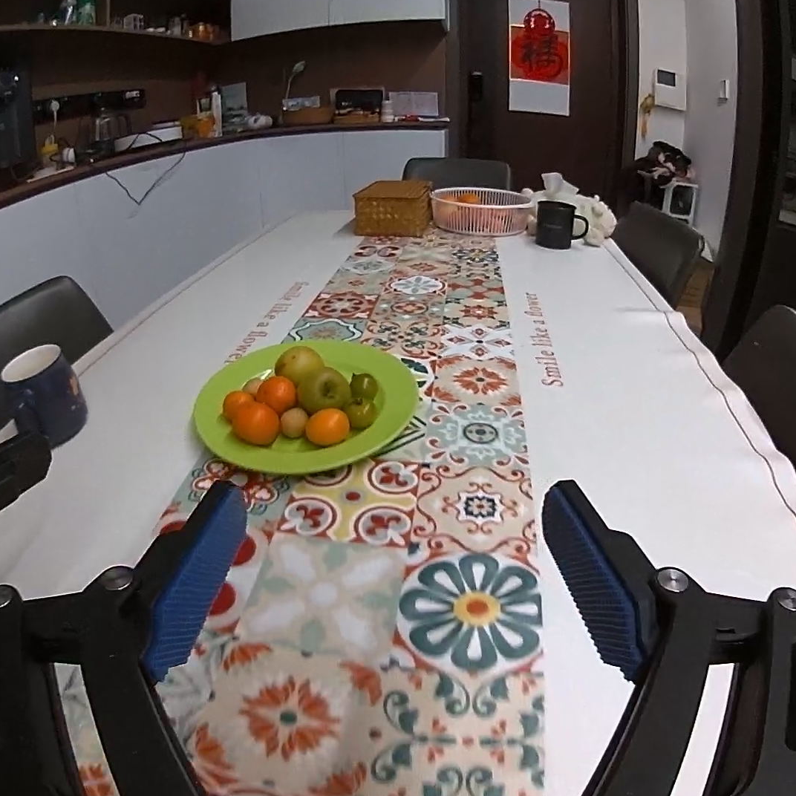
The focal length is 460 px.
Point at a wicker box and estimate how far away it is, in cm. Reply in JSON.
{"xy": [393, 207], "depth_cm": 98.5}
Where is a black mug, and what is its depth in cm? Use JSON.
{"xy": [555, 217], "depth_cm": 91.5}
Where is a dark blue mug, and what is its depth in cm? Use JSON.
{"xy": [47, 402], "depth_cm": 36.4}
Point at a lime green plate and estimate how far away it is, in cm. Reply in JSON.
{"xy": [397, 395], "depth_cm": 44.2}
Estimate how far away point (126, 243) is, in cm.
120.8
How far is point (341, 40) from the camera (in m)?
1.904
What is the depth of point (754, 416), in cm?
40.1
